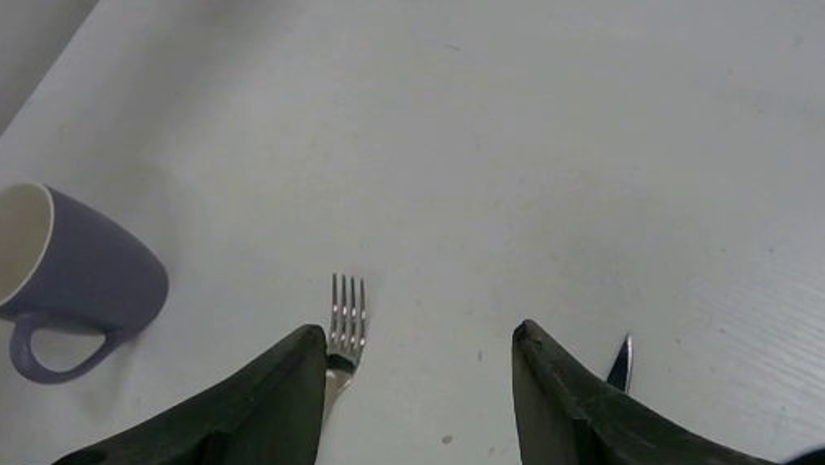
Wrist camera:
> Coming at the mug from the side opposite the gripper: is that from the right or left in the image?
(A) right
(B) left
B
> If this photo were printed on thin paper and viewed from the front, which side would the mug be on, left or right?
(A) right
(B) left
B
